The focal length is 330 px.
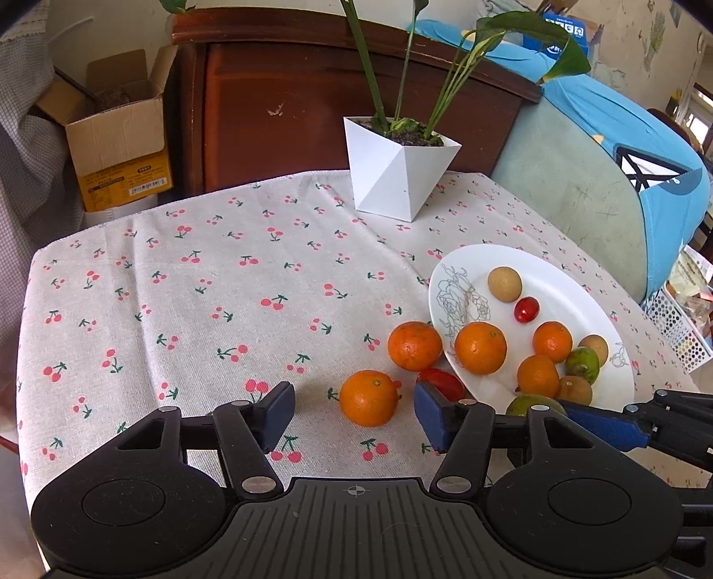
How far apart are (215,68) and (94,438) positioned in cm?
27.6

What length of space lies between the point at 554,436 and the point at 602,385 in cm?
20.1

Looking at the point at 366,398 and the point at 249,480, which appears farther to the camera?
the point at 366,398

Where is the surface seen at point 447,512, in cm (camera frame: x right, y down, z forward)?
(1.6, 3.8, 5.2)

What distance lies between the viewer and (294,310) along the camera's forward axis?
216 millimetres

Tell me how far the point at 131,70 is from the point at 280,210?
19.64 inches

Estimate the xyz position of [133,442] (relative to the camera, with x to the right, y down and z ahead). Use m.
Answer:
(-0.061, 0.036, 0.070)

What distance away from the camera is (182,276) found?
212 millimetres

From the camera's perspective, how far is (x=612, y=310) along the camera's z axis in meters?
0.303

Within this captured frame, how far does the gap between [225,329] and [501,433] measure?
164 mm

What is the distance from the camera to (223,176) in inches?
11.23

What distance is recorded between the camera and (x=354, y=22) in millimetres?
201

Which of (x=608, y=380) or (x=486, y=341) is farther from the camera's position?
(x=608, y=380)

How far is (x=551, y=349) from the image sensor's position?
8.36 inches

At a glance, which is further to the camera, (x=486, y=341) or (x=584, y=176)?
(x=584, y=176)

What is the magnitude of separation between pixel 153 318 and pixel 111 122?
0.280 metres

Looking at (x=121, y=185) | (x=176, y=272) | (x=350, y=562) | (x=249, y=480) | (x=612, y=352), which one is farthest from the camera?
(x=121, y=185)

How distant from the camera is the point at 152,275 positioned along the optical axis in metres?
0.205

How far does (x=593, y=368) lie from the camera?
19.5 centimetres

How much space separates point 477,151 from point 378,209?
247 millimetres

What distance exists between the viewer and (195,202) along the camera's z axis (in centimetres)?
27.2

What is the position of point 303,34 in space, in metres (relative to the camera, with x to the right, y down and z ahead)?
(-0.044, -0.221, 0.200)

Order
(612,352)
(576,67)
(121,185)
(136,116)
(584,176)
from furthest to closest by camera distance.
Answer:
(584,176) → (121,185) → (136,116) → (612,352) → (576,67)
